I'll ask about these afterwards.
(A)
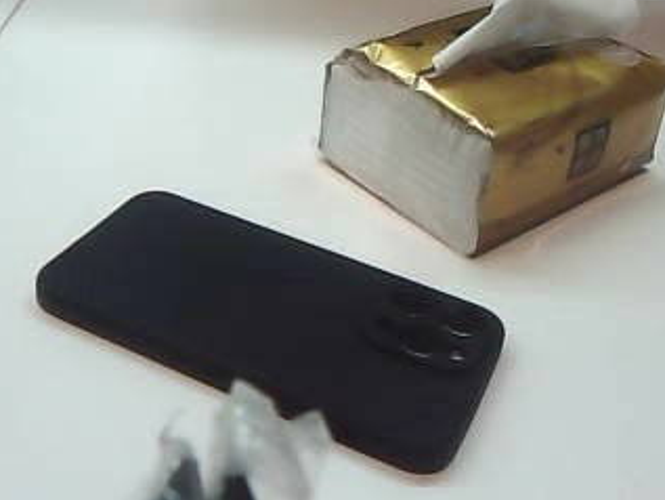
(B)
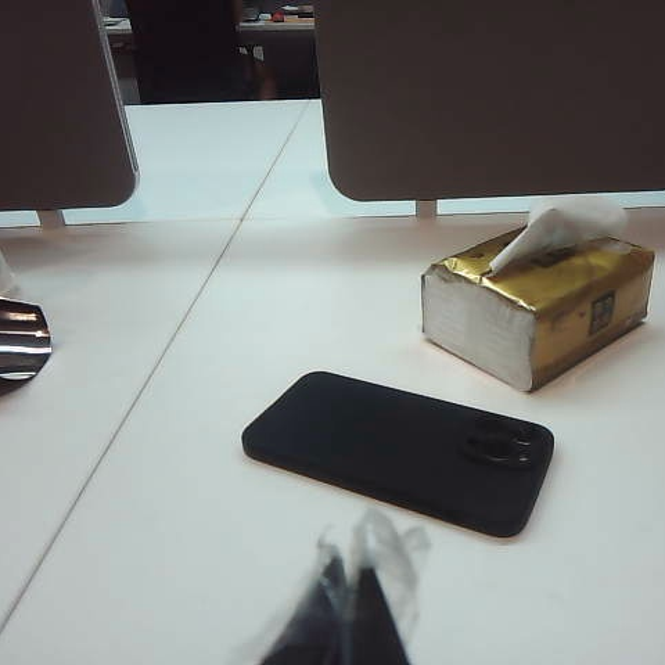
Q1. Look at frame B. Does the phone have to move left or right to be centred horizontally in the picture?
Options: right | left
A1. left

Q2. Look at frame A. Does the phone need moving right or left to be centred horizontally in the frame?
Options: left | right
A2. right

